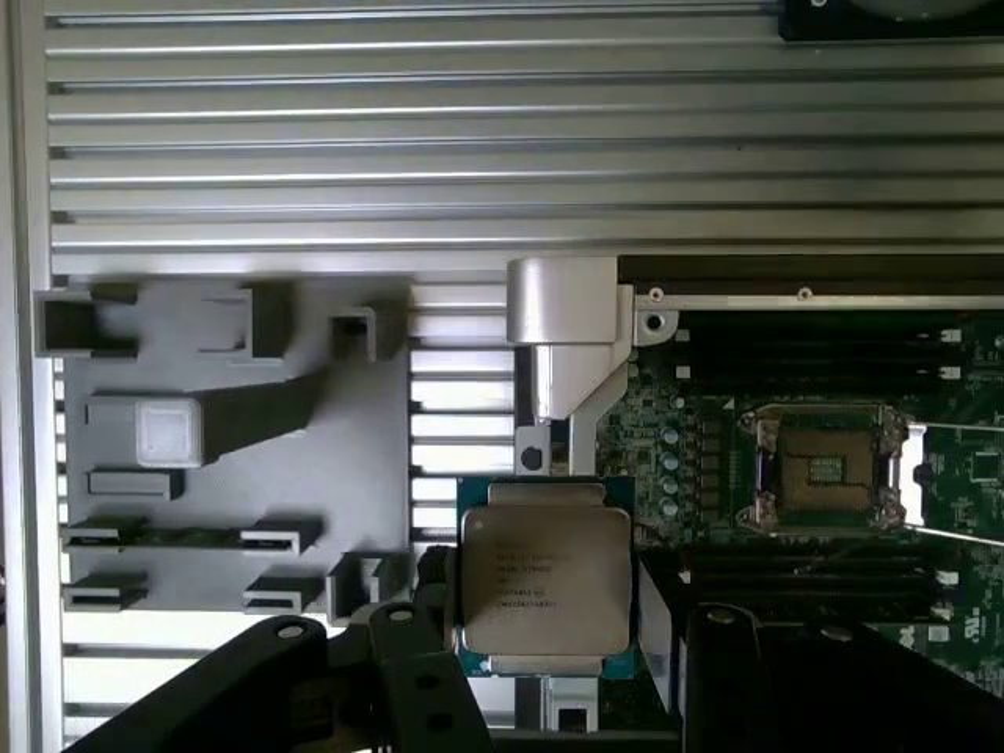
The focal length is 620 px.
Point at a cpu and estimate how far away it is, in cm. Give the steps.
Position in the image: (542, 582)
Opposite edges: (546, 479), (546, 673)
Span in the image = 673 - 479 = 194 px
Actual span: about 4.3 cm
Depth = focal length * actual span / span in the image = 620 * 4.3 / 194 = 13.7 cm
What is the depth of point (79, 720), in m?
0.395
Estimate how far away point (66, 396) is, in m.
0.380
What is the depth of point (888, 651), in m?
0.092
